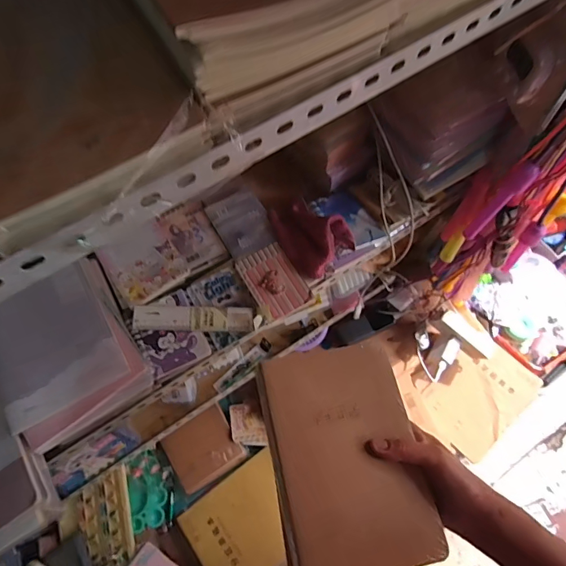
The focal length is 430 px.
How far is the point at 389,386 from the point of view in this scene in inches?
18.03

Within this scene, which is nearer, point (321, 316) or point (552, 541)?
point (552, 541)

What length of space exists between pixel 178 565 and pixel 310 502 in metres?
0.644

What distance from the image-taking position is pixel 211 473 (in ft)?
2.976

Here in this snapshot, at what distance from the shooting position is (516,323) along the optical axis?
1141 millimetres

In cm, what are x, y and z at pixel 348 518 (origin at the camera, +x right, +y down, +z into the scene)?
(5.9, 21.5, 39.2)

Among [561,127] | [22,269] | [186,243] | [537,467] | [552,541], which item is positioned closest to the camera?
[22,269]

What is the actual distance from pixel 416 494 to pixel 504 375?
2.388 feet

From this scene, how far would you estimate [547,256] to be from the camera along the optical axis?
1.236 meters

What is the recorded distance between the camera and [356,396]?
1.472 ft

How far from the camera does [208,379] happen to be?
0.853 metres

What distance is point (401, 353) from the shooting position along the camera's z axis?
1.002 meters

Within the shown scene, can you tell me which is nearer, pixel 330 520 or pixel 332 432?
pixel 330 520

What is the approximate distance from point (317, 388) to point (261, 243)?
268 millimetres

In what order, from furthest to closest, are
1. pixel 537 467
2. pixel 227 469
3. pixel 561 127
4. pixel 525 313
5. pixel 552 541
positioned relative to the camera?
pixel 537 467
pixel 525 313
pixel 227 469
pixel 561 127
pixel 552 541

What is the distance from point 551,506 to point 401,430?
1.155m

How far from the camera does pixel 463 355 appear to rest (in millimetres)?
1038

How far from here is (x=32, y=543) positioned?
84.2cm

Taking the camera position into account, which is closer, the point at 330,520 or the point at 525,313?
the point at 330,520

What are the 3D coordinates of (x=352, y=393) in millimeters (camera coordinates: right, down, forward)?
(73, 116, 449)

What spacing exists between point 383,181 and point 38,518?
62.5 cm

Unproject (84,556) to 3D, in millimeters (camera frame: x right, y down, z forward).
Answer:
(-385, 528, 824)

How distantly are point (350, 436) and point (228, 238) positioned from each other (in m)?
0.338
